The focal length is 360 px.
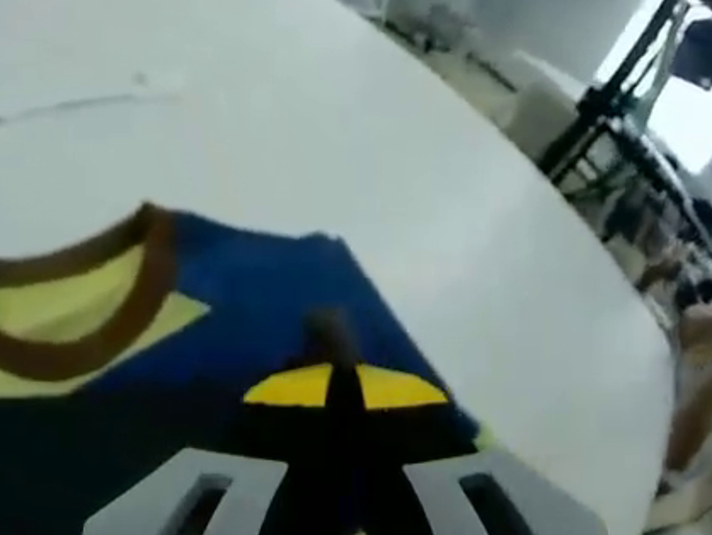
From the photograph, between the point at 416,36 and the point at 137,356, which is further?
the point at 416,36

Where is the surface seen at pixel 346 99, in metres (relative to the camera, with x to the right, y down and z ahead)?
(-0.009, -0.181, 0.362)

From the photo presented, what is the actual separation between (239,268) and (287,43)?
355 mm

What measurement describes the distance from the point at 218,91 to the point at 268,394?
288 millimetres

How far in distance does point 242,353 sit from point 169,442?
58mm

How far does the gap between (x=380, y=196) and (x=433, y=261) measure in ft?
0.221

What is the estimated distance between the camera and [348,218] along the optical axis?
256 mm

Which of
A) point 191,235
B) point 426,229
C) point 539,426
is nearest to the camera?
point 191,235

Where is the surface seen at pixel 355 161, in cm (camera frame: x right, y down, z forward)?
(0.0, -9.1, 30.0)

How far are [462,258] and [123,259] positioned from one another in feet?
0.790

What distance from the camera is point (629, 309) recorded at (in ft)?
1.220

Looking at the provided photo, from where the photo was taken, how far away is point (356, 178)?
0.288 m

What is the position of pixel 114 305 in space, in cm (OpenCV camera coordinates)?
(-11.7, 2.3, 14.8)

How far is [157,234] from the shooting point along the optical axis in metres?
0.174

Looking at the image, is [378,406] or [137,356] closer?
[378,406]

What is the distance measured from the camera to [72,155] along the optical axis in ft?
0.591

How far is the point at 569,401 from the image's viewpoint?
0.241 m

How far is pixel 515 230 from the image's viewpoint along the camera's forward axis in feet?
1.134

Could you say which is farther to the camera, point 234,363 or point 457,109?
point 457,109

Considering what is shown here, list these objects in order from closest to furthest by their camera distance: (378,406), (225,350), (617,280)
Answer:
1. (378,406)
2. (225,350)
3. (617,280)

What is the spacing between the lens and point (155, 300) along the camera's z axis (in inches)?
6.29

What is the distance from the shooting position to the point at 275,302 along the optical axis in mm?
190

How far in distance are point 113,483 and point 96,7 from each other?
0.518 m
